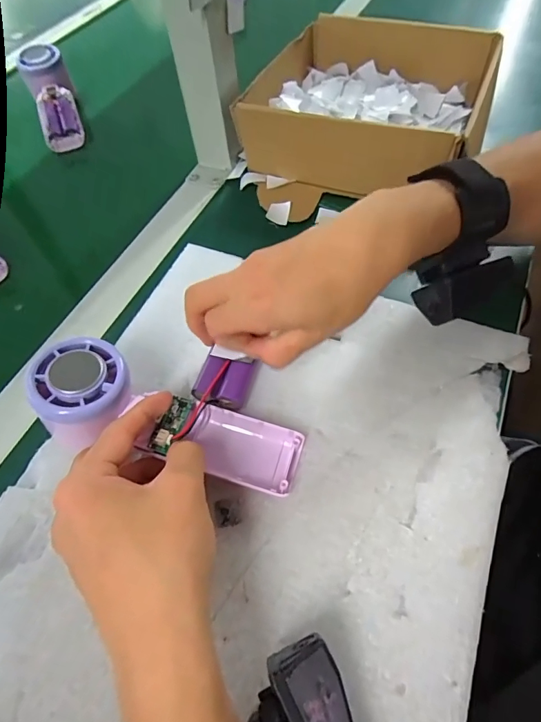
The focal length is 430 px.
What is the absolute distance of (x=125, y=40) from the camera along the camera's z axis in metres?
0.84

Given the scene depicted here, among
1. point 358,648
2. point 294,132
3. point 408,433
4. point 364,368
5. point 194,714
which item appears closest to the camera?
point 194,714

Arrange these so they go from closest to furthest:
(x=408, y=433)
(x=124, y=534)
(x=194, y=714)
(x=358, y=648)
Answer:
(x=194, y=714)
(x=124, y=534)
(x=358, y=648)
(x=408, y=433)

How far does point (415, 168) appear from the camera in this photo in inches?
14.71

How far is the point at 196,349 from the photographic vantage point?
32.4cm

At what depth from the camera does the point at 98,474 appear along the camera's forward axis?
0.20 m

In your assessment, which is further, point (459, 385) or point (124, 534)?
point (459, 385)

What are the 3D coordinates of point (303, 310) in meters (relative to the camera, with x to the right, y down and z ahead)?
(0.019, -0.029, 0.249)

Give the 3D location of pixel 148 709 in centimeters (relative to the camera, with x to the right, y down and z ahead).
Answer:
(-4.4, 12.6, 15.7)

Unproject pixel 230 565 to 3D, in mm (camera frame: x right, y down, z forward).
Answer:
(-23, 115, 244)

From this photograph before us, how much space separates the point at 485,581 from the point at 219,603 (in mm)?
142

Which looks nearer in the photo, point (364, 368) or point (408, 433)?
point (408, 433)

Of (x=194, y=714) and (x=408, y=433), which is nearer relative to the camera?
(x=194, y=714)

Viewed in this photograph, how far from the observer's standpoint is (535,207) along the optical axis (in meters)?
0.28

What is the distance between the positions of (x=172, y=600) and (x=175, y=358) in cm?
18.1

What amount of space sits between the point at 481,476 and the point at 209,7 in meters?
0.41

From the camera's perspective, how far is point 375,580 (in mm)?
232

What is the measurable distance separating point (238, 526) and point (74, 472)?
0.10m

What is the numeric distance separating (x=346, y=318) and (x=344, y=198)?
216mm

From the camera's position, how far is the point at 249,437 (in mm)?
278

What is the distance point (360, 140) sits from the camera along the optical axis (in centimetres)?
36.9

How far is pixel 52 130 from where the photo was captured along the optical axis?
0.51 meters

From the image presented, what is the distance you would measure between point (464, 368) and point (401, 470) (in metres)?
0.09
